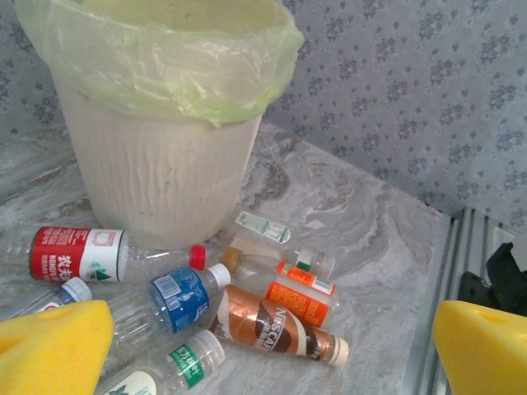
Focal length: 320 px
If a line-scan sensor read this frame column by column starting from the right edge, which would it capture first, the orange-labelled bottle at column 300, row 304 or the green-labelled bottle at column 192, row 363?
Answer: The orange-labelled bottle
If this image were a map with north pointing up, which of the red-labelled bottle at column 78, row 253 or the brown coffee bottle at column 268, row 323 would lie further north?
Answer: The red-labelled bottle
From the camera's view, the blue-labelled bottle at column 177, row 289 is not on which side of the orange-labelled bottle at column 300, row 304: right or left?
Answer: Right
